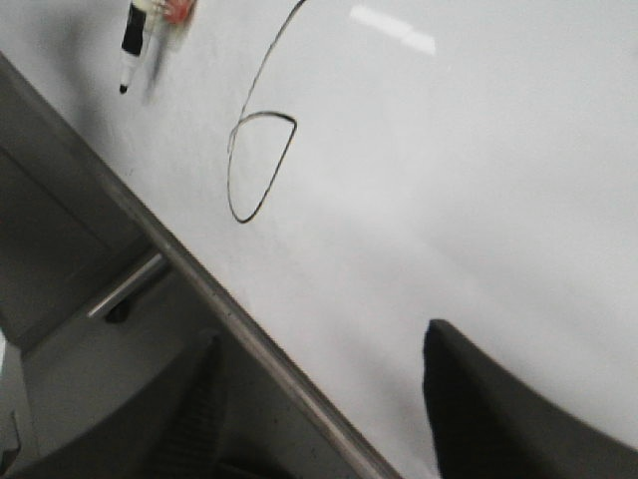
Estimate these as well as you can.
Is the spot at pixel 266,138 less than 20 centimetres from the camera?
no
Need depth of the spot at pixel 617,360 from the camera.
About 16.8 centimetres from the camera.
Please compare the spot at pixel 493,407 and the marker and say which is nearer to the camera.
That would be the spot at pixel 493,407.
